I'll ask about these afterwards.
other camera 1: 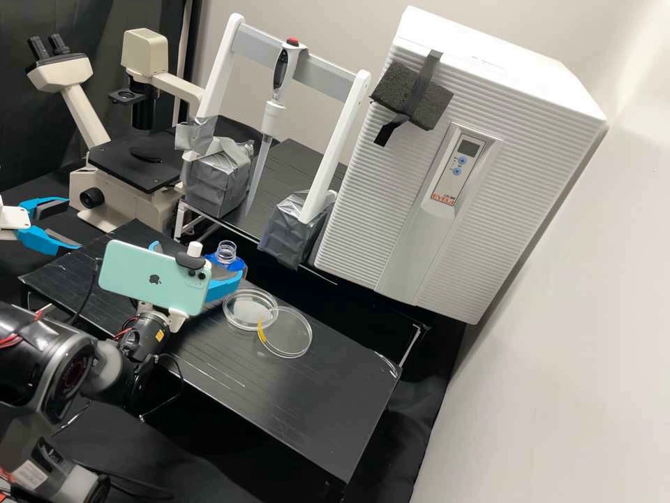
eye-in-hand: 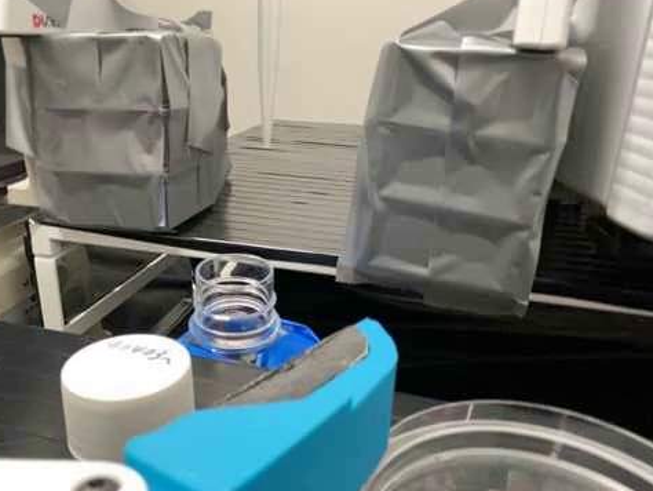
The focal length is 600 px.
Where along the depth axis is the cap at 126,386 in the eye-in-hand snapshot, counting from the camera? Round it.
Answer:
~17 cm
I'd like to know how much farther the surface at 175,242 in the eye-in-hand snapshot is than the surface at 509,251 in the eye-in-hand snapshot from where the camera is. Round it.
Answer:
~7 cm
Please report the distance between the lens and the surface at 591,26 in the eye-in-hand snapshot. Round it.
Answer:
~32 cm
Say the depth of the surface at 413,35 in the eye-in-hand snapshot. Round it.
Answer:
~28 cm
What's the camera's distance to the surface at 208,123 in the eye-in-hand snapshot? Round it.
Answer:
~39 cm
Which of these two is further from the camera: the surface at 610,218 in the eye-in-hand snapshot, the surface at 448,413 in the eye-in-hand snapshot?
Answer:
the surface at 610,218 in the eye-in-hand snapshot
